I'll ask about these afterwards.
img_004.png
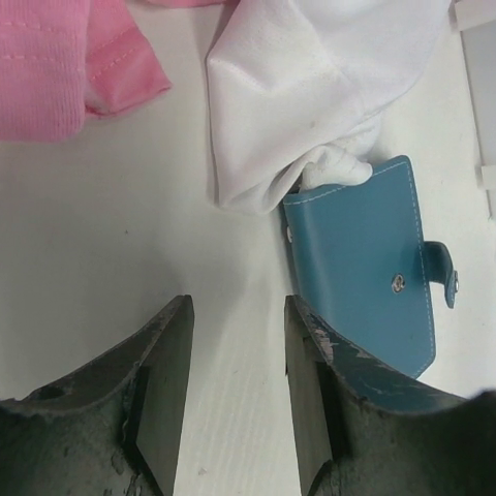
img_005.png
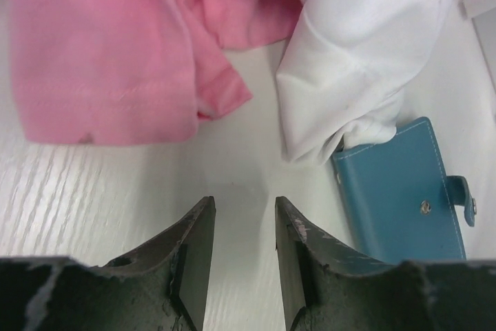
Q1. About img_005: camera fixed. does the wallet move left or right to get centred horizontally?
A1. left

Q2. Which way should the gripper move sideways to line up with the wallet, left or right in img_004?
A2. right

